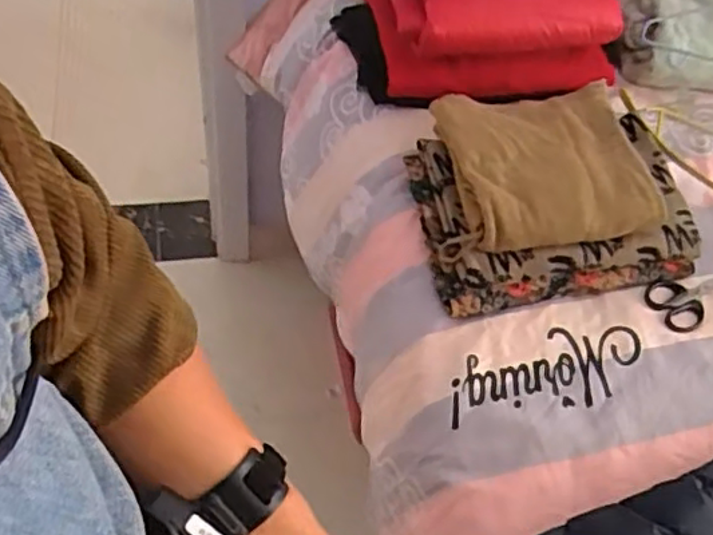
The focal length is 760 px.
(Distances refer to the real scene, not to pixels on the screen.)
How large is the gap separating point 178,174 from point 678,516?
5.177 feet

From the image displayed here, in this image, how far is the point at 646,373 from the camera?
763 mm

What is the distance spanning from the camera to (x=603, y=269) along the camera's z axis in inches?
30.98

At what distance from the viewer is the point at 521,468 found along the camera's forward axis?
709mm

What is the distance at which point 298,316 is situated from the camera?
1.560 meters

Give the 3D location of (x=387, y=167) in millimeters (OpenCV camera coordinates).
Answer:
(36, -118, 901)

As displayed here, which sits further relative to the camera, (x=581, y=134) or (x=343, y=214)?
(x=343, y=214)

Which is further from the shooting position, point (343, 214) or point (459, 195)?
point (343, 214)

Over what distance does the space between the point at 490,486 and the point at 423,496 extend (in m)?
0.076

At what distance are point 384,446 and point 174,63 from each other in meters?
1.264

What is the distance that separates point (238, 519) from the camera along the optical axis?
45.2 centimetres

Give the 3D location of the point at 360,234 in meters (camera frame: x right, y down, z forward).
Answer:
(0.005, -0.040, 0.923)

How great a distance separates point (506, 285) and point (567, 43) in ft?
1.023

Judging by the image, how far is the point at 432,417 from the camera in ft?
2.478

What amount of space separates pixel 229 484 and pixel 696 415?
0.497m

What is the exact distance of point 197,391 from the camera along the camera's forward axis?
0.458 m

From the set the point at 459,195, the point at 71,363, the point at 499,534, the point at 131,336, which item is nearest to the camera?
the point at 71,363

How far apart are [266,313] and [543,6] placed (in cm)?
91.3

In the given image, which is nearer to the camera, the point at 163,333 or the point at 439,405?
the point at 163,333

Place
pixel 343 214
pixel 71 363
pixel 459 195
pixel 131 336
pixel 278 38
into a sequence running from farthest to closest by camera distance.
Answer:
pixel 278 38, pixel 343 214, pixel 459 195, pixel 131 336, pixel 71 363

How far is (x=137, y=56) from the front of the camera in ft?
6.274

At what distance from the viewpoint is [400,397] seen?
0.804 meters

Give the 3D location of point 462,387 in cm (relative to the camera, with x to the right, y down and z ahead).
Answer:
(10.5, 11.9, 75.3)
